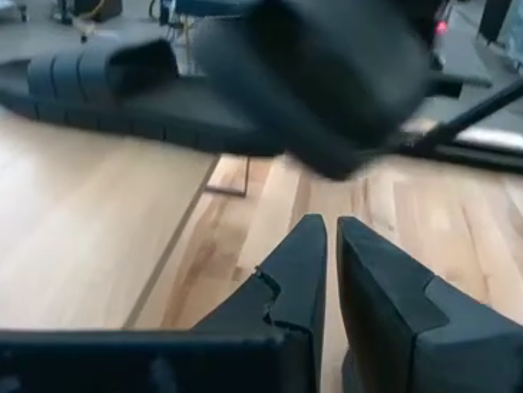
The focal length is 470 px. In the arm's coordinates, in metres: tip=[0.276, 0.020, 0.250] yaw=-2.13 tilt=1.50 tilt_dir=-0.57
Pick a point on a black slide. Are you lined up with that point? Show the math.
Black slide: pixel (108, 86)
Where the gripper would land if lowered straight down: below the picture
Offset right in the picture ≈ -0.150 m
Offset up in the picture ≈ 0.270 m
Picture right, in the arm's axes = (cos(yaw), sin(yaw)) = (cos(-2.13), sin(-2.13)) = (-0.531, -0.848)
Picture up, in the arm's axes = (-sin(yaw), cos(yaw)) = (0.848, -0.531)
Move = offset right × picture right + offset up × picture up = -0.150 × (-0.531, -0.848) + 0.270 × (0.848, -0.531) = (0.309, -0.016) m
Goal = tip + move = (0.276, 0.020) + (0.309, -0.016) = (0.585, 0.004) m
Length of the move = √(0.309² + (-0.016)²) = 0.309 m
Lined up (within 0.02 m)? 0.309 ≥ 0.02, so no
